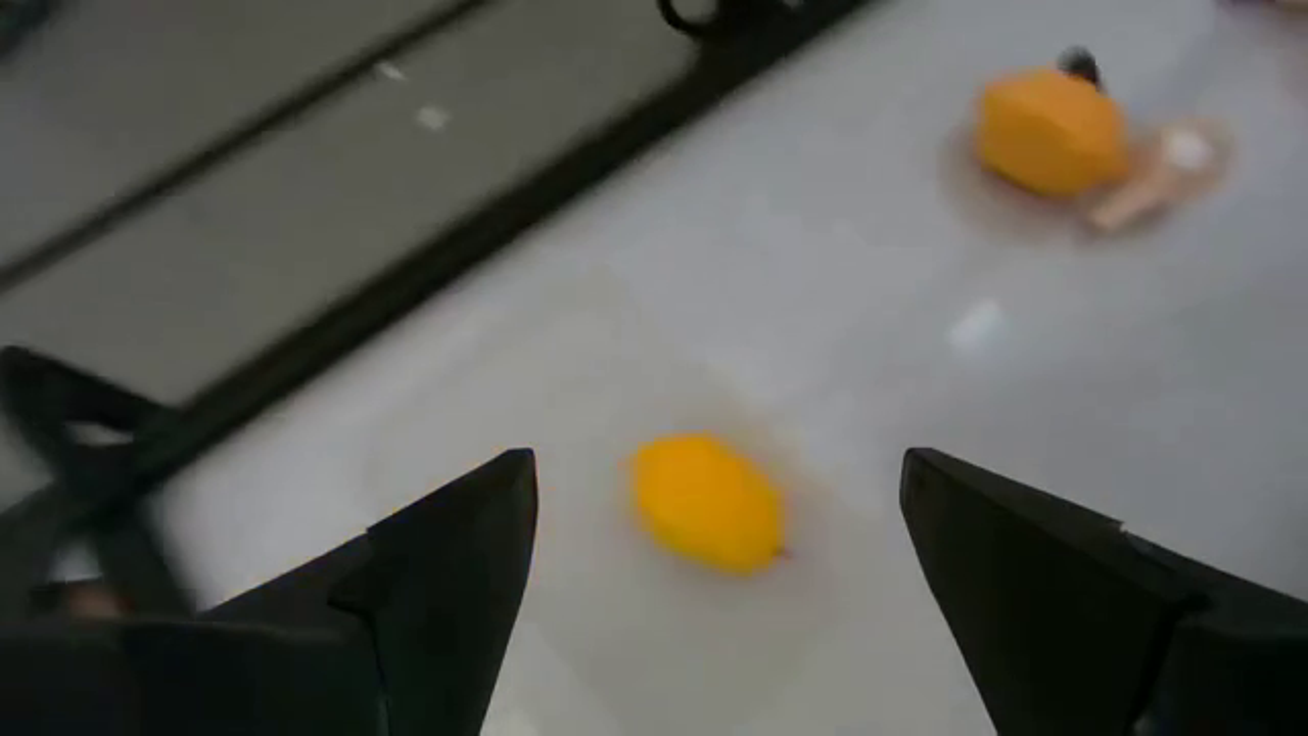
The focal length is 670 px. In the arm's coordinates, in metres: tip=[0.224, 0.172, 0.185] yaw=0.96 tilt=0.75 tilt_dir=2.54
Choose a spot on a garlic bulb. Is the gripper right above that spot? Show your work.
Garlic bulb: at (1155, 176)
Where the gripper would land: (689, 593)
Error right in the picture ≈ 0.232 m
Error up in the picture ≈ 0.190 m
Picture right, in the arm's axes = (cos(yaw), sin(yaw)) = (cos(0.96), sin(0.96)) = (0.574, 0.819)
Picture up, in the arm's axes = (-sin(yaw), cos(yaw)) = (-0.819, 0.574)
Move = error right * picture right + error up * picture up = 0.232 * (0.574, 0.819) + 0.190 * (-0.819, 0.574) = (-0.022, 0.299) m
Goal = tip + move = (0.224, 0.172) + (-0.022, 0.299) = (0.202, 0.471) m
Distance to move = sqrt((-0.022)^2 + 0.299^2) = 0.300 m
Lined up (within 0.02 m)? 0.300 >= 0.02, so no
